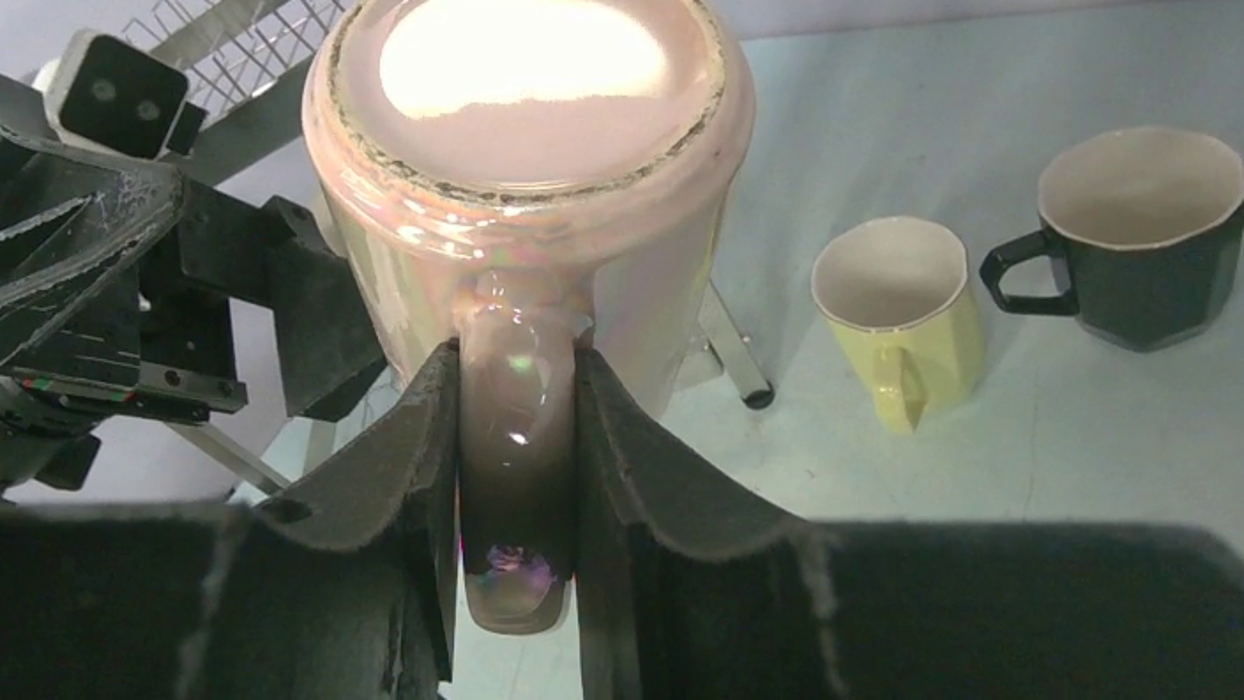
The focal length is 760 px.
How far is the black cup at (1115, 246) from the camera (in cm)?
40.5
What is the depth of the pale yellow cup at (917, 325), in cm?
44.1
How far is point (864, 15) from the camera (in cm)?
74.5
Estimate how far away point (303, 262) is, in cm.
29.5
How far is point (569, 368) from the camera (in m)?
0.118
